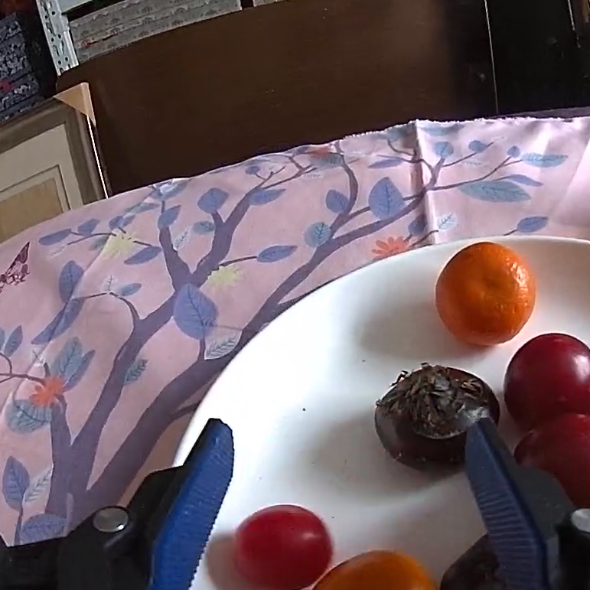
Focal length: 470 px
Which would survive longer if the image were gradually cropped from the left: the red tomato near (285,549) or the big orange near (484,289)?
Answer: The big orange
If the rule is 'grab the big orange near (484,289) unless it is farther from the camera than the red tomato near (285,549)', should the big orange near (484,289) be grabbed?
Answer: No
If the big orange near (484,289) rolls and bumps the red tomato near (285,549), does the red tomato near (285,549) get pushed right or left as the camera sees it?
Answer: Left
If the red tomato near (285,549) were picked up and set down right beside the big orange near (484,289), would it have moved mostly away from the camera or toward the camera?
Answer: Away from the camera
